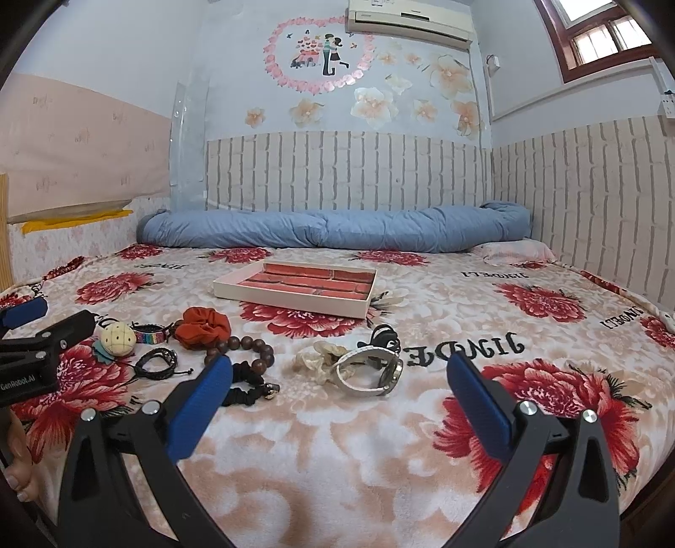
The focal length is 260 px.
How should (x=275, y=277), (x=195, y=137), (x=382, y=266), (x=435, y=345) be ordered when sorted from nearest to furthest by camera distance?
(x=435, y=345), (x=275, y=277), (x=382, y=266), (x=195, y=137)

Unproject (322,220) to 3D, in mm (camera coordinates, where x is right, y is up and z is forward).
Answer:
(-69, 243, 1115)

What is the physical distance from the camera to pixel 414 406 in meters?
0.235

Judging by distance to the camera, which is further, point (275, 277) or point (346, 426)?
point (275, 277)

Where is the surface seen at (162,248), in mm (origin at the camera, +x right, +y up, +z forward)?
(-892, 142, 1095)

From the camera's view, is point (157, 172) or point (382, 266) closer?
point (382, 266)

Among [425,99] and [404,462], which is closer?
[404,462]

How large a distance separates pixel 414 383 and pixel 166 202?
5.415ft

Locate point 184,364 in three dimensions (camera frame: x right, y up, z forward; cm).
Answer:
(-20.2, -11.7, 28.6)

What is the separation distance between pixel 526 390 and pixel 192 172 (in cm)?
182.1

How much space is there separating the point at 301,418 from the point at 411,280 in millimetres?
516

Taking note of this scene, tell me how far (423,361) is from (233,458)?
264mm

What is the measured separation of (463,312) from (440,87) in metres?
1.541

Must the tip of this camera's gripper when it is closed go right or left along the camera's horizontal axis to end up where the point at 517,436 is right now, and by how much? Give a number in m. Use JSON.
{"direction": "right", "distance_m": 0.053}

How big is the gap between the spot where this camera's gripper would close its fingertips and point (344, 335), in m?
0.281

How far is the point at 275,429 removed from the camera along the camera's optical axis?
0.199 m

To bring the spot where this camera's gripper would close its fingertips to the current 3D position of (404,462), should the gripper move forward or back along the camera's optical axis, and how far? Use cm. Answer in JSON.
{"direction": "forward", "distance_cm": 3.6}

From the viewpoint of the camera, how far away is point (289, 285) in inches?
24.56

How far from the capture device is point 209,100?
126.1 cm

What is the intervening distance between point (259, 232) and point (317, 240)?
25.7 cm

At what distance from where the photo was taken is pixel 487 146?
133.8 centimetres

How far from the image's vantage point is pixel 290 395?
25.0 cm

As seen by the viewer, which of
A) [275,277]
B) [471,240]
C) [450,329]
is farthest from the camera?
[471,240]

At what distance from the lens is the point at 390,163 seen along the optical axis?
4.586 feet

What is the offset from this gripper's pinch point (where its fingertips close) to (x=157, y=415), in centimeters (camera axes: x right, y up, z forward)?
(-5.8, -0.7, -7.2)

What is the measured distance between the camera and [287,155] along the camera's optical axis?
1388mm

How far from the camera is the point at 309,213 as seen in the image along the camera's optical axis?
3.881 ft
